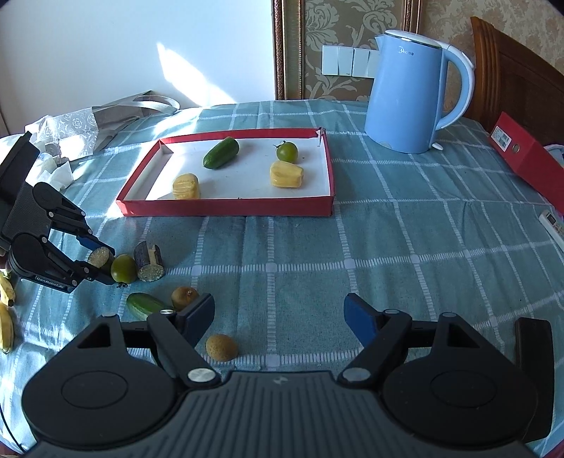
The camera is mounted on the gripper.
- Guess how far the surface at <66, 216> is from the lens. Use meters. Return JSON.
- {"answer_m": 0.25}
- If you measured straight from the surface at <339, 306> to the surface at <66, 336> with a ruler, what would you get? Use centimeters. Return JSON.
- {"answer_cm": 33}
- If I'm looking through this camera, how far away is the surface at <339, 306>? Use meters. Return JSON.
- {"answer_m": 0.26}
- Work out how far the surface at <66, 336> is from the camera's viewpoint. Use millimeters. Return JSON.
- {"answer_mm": 229}
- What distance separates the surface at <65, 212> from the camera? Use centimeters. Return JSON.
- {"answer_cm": 25}
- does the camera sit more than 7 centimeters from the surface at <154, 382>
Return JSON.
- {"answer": false}
